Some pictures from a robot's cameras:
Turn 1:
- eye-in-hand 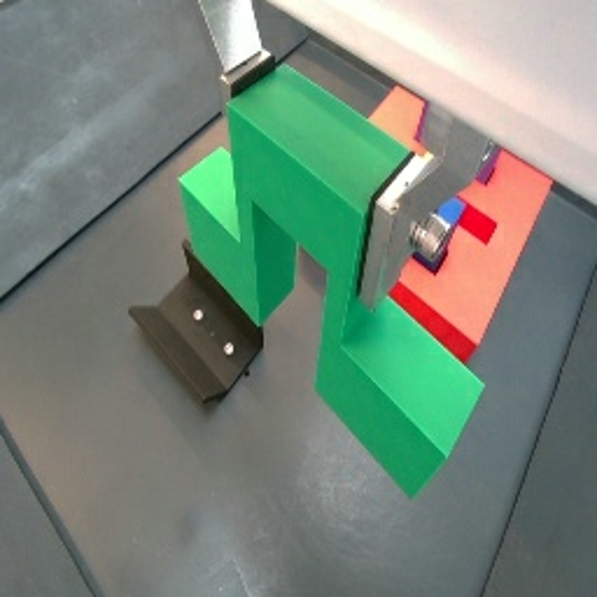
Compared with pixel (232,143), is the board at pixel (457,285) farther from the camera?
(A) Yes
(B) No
A

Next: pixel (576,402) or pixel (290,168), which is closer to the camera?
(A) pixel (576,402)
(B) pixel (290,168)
B

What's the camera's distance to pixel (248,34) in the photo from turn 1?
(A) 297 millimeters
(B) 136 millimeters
B

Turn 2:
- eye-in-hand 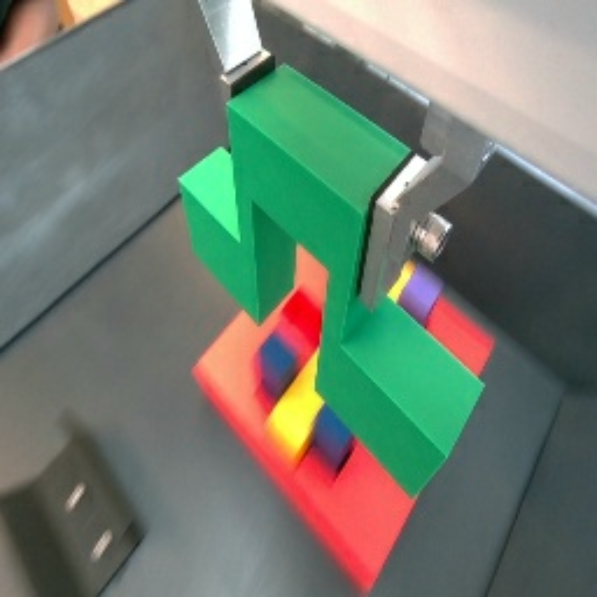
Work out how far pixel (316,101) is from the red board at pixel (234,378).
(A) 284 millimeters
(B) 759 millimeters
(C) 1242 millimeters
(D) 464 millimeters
A

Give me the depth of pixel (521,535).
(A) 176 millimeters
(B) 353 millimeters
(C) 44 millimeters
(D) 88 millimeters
B

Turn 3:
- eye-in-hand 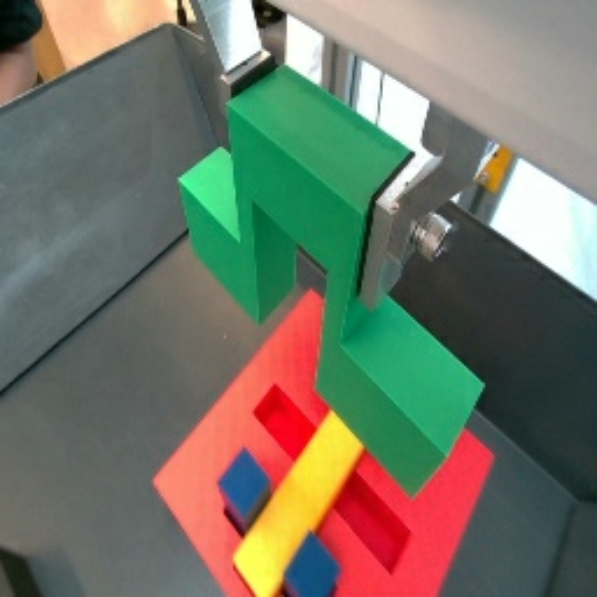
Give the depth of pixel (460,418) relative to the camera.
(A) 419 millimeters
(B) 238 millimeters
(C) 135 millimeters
C

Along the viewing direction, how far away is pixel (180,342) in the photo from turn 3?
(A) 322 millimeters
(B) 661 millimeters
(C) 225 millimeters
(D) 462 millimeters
D

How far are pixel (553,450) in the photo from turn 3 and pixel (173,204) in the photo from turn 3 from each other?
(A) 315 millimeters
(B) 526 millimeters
B

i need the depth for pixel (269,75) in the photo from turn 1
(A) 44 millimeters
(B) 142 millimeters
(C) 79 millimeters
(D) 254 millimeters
B

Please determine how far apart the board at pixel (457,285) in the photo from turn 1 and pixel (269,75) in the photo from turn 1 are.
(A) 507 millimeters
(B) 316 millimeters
B

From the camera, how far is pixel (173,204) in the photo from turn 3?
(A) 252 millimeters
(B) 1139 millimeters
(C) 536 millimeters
C

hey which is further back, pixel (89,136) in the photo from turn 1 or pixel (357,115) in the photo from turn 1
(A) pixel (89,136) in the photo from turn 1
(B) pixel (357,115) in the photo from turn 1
A

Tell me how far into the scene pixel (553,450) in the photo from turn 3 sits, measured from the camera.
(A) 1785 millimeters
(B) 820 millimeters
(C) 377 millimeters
C

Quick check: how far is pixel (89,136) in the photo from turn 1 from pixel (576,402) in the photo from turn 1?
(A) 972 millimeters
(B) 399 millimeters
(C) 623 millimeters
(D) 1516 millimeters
C

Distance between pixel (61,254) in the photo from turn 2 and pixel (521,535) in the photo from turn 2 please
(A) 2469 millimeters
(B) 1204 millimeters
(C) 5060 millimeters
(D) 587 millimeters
D

